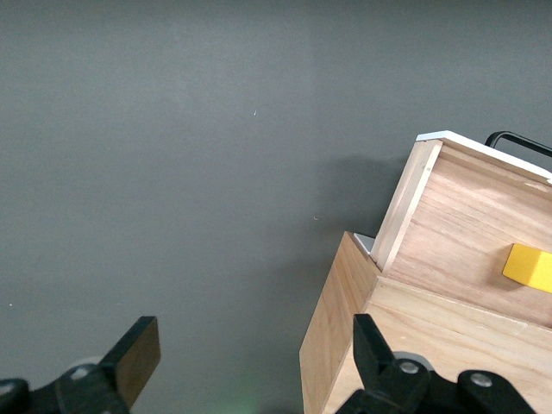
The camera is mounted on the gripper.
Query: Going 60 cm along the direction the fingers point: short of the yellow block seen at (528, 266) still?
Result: No
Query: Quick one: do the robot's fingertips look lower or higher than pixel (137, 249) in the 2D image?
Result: Lower
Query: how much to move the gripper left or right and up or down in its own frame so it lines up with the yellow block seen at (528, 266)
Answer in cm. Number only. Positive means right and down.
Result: [34.0, 3.6]
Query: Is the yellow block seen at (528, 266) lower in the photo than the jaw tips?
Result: No
